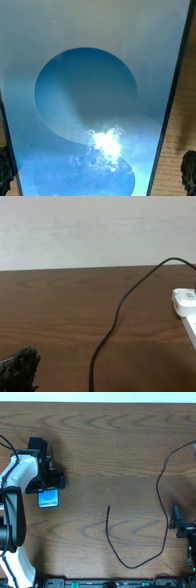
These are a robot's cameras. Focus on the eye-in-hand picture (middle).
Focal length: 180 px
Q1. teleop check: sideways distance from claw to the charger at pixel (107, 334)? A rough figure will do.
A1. left: 2 centimeters

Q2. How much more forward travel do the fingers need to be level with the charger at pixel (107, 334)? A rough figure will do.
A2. 20 centimeters

